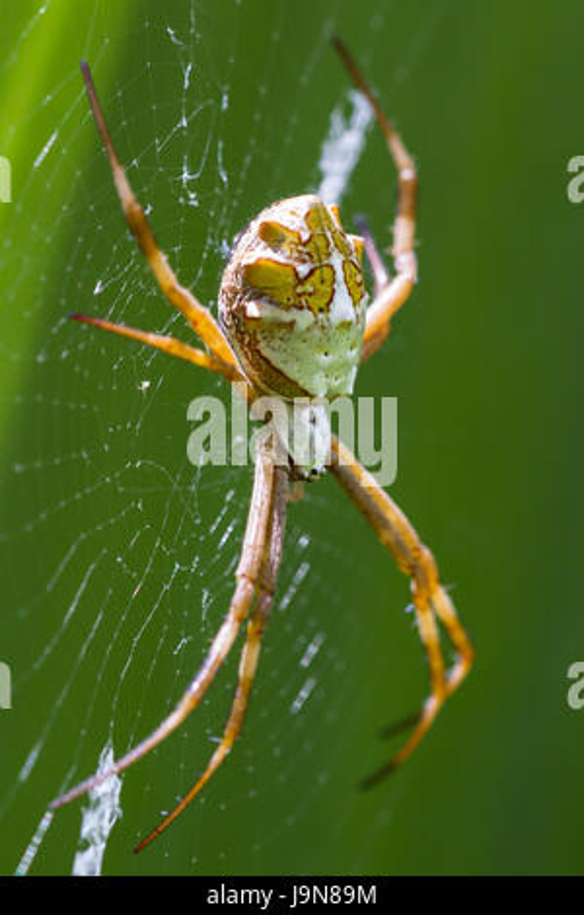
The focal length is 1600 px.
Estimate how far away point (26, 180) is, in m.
0.082
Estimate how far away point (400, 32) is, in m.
0.131
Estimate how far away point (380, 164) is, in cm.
13.1
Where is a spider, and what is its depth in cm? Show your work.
Location: (296, 359)
Opposite edges: (337, 43), (366, 785)
Size in pixels = √((366 - 337)² + (785 - 43)²) = 743 px
True size ≈ 4.4 cm
Distance from the camera = focal length × true size / size in pixels = 1600 × 4.4 / 743 = 9.5 cm
